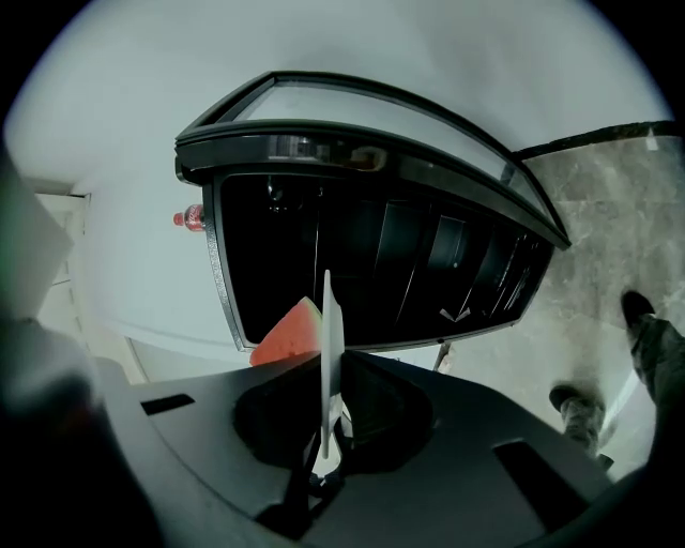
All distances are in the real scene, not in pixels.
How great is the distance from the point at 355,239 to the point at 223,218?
0.42 metres

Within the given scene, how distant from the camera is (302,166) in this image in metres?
0.18

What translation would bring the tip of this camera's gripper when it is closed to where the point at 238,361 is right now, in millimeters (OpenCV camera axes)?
(-557, 430, 620)

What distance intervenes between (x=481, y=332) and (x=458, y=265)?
324 millimetres

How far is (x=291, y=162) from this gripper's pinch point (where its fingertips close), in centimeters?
19.4

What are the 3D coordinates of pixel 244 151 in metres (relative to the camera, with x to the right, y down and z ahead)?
(-0.108, -0.135, 0.139)

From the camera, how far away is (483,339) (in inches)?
27.26

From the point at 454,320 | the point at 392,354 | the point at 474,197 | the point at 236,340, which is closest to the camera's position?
the point at 474,197

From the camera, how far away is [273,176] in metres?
0.20

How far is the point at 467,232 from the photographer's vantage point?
59.4 cm

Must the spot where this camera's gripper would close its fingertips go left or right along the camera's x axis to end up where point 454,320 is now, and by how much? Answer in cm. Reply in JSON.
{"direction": "right", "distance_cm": 36.2}

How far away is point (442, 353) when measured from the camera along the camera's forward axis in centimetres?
90.8

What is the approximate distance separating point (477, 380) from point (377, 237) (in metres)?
1.01

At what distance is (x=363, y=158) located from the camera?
0.524 ft

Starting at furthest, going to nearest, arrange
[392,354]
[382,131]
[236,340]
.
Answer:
[392,354] > [236,340] > [382,131]

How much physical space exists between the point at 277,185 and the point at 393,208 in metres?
0.42

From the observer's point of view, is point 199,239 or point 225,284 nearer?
point 225,284

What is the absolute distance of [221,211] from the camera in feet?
0.67

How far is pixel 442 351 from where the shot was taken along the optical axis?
2.965 ft

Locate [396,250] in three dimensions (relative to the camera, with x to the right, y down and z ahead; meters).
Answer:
(0.210, -0.083, 0.598)

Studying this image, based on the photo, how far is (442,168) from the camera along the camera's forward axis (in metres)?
0.16

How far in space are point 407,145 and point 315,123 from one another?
0.10 m

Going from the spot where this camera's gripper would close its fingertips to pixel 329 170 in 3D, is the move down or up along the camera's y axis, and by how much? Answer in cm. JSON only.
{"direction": "up", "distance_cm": 18.9}

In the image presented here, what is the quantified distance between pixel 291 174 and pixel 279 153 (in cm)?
5.0

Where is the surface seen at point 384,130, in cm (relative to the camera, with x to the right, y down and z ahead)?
(4.8, -15.8, 14.2)

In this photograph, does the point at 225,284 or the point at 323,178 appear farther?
the point at 225,284
